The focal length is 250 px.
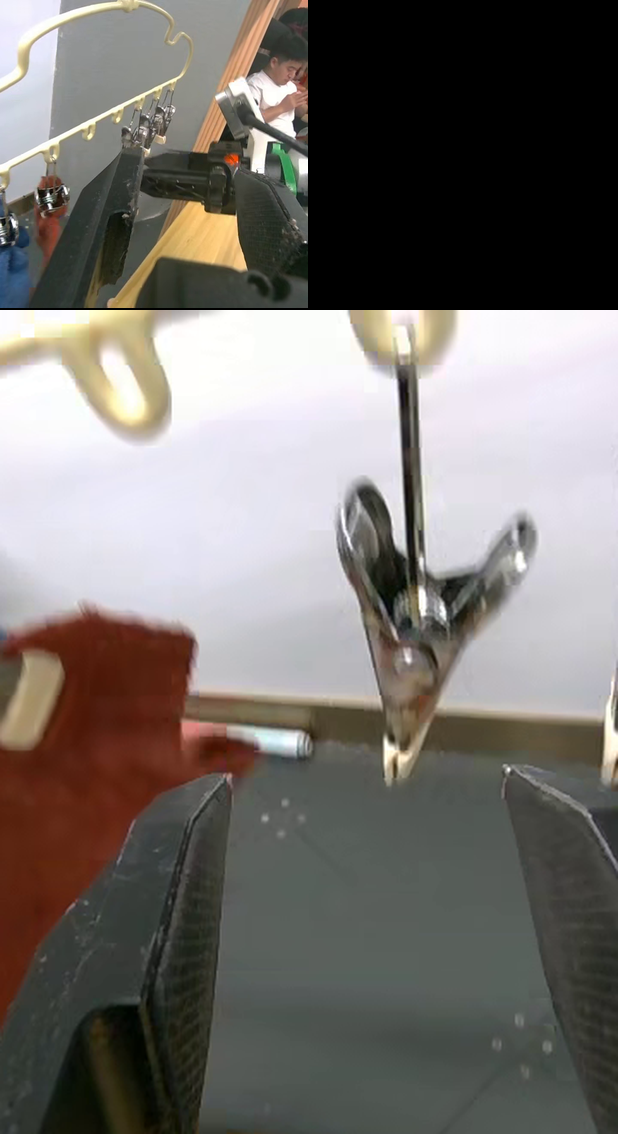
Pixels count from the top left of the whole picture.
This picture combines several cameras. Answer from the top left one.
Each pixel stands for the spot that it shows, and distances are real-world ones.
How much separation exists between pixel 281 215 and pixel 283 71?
3.687 ft

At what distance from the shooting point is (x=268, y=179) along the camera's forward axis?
8.2 centimetres

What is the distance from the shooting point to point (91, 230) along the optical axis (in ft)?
0.199

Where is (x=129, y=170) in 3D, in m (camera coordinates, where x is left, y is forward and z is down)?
(0.008, 0.079, 0.005)

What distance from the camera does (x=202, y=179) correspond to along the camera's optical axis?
183mm

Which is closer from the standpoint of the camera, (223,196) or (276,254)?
(276,254)

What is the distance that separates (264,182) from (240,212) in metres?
0.016

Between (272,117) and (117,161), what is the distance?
113.1 centimetres

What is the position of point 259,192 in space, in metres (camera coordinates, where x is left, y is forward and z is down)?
(-0.035, 0.081, 0.013)

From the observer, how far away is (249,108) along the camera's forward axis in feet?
0.548

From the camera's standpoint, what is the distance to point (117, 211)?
0.065m

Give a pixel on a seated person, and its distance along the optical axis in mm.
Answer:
(287, 71), 1004 mm

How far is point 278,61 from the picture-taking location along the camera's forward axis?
996 mm

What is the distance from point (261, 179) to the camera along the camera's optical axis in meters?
0.083

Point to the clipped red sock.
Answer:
[47,215]

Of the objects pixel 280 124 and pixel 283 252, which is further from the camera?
pixel 280 124

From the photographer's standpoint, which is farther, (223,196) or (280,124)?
(280,124)

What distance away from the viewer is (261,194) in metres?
0.079
